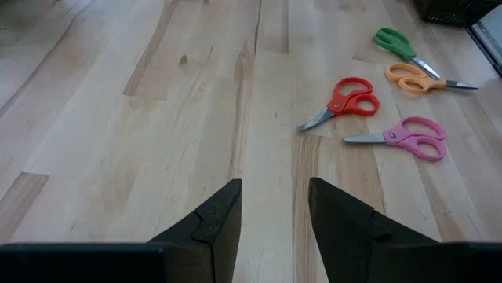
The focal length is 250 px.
**How should I move, left or right, to get my gripper in line with the red scissors at pixel [342, 104]?
(a) left
(b) right**
b

**What's the approach distance from the fingertips to the red scissors at pixel [342, 104]?
(a) 18.0 centimeters
(b) 9.4 centimeters
(c) 4.9 centimeters
(d) 2.6 centimeters**
a

